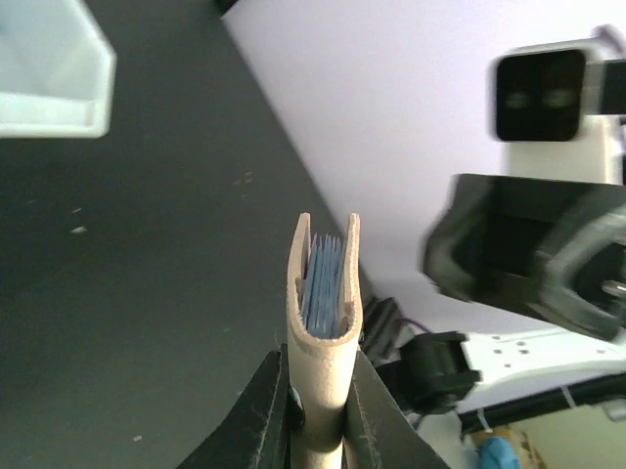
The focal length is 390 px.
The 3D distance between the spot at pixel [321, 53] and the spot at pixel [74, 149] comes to 58.7 centimeters.
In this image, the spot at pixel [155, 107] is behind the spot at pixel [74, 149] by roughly 11.7 centimeters.
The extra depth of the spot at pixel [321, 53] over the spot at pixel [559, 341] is 33.7 centimeters.
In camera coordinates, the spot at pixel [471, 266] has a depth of 18.3 centimeters.
